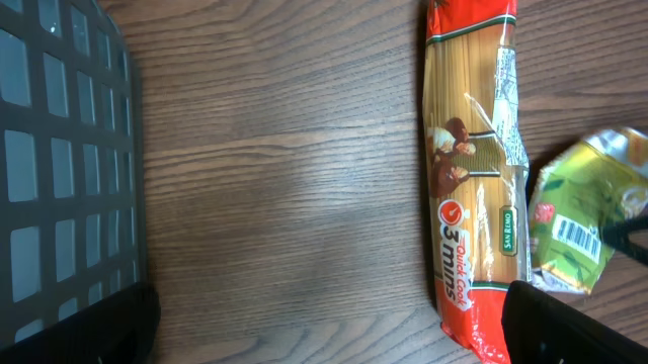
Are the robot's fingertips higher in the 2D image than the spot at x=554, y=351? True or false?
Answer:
True.
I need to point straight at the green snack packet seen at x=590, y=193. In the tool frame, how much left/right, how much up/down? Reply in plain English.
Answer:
The sideways and vertical offset from the gripper's axis to the green snack packet seen at x=590, y=193 is 19.0 centimetres to the right and 3.7 centimetres down.
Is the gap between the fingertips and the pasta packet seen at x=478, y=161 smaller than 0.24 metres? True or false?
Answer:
true
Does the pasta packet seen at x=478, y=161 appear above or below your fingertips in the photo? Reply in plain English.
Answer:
The pasta packet seen at x=478, y=161 appears above the fingertips in the photo.
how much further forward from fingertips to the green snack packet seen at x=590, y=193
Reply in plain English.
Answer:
Along the gripper's pointing direction, the green snack packet seen at x=590, y=193 lies ahead of the fingertips by 13.5 centimetres.
